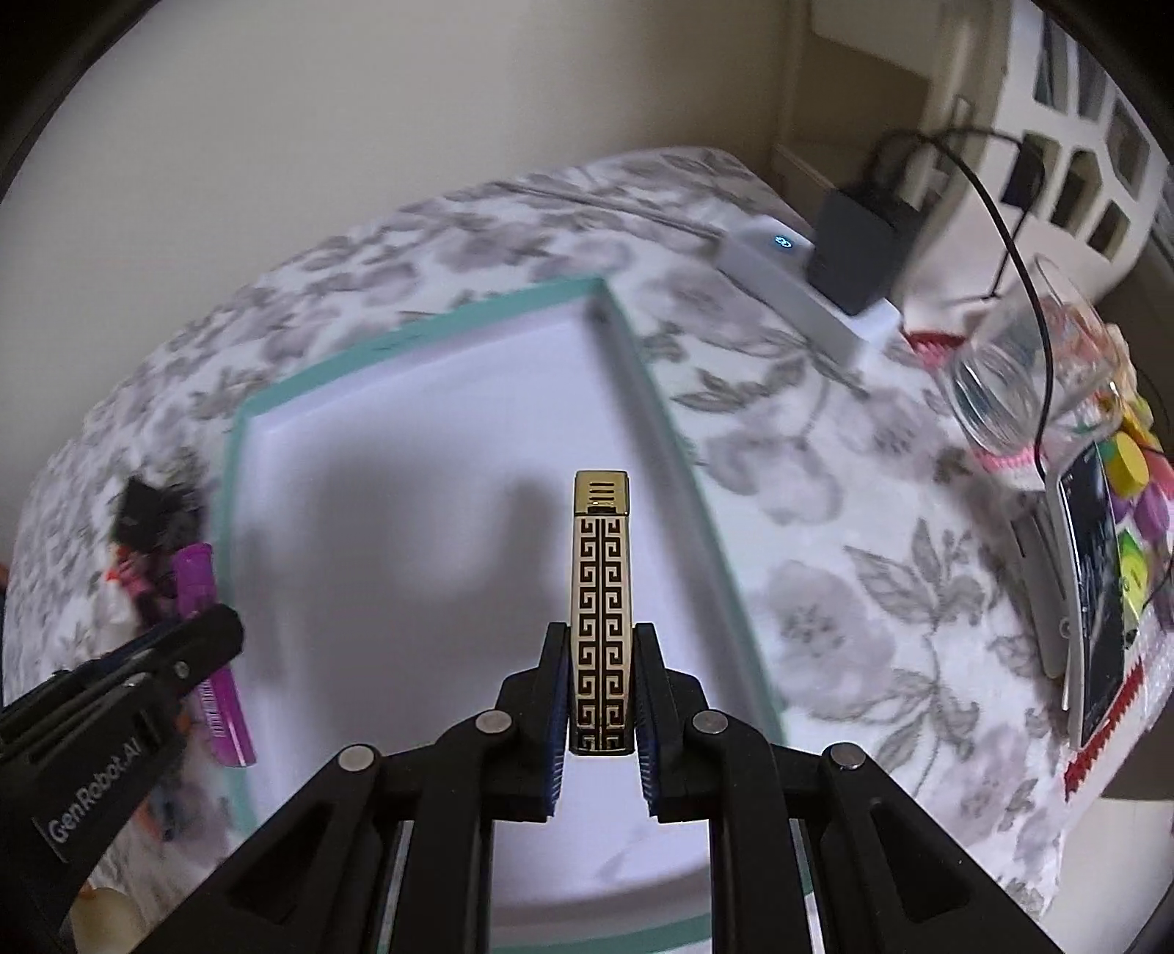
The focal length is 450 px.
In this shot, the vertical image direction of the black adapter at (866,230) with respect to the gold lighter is up.
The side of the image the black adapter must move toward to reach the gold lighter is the left.
